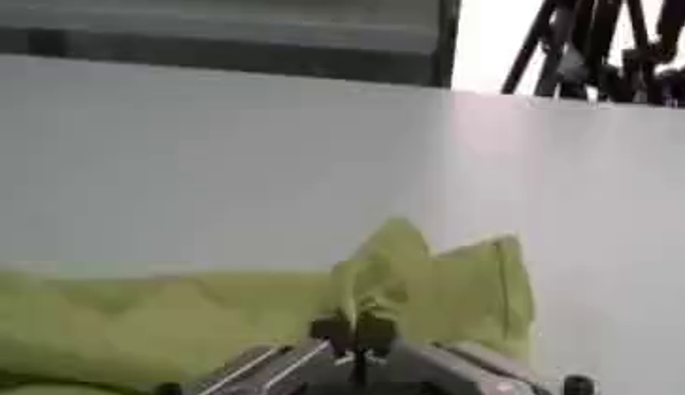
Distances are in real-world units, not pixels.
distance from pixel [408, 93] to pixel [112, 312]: 355 mm
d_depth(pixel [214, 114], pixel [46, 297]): 214 mm
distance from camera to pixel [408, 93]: 562 mm
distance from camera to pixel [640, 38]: 1114 mm
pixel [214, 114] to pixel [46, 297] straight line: 244 mm
